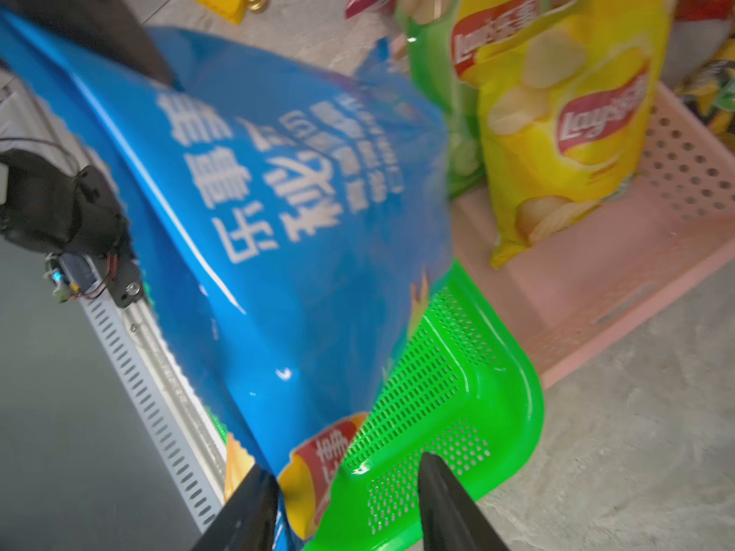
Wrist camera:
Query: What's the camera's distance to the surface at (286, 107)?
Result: About 0.095 metres.
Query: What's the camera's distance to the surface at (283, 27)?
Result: About 0.459 metres.
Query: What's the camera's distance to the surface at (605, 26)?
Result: About 0.233 metres.
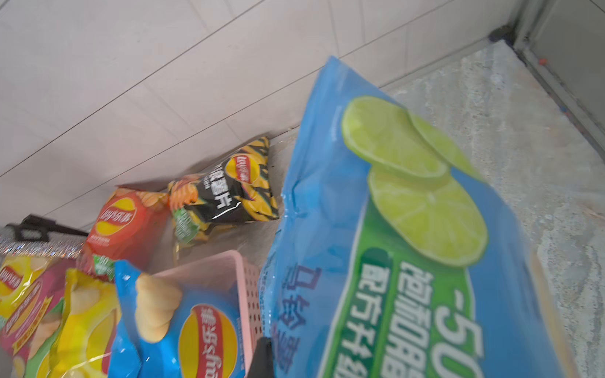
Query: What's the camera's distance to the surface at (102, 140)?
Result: About 0.389 metres.
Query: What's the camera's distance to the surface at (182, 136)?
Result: About 0.432 metres.
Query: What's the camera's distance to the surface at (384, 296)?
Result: About 0.068 metres.
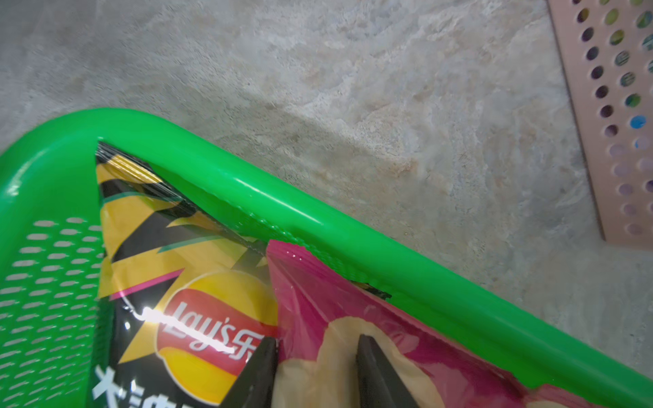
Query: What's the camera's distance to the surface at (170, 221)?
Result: About 0.110 metres.
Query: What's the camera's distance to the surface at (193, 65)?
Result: About 0.210 metres.
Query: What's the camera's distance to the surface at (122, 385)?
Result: About 0.098 metres.
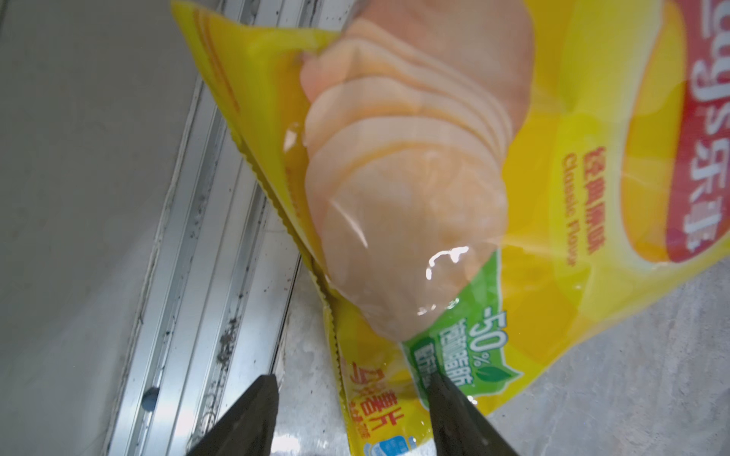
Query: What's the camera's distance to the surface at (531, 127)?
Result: About 0.064 metres.
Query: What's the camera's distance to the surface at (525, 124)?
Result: About 0.064 metres.
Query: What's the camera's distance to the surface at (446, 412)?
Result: About 0.075 metres.
